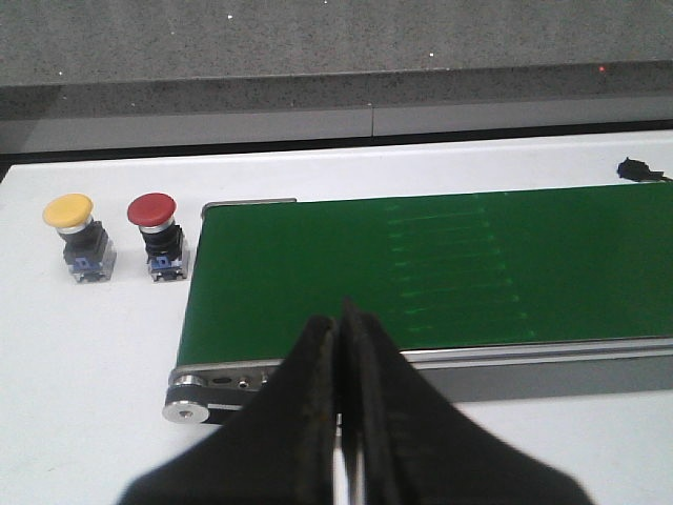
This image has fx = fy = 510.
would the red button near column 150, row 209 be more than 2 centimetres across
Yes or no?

Yes

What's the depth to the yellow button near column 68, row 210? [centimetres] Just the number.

42.3

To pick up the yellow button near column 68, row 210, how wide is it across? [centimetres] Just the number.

3.6

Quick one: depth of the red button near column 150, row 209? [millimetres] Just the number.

423

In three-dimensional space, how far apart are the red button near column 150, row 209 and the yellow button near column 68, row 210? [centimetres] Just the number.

6.6

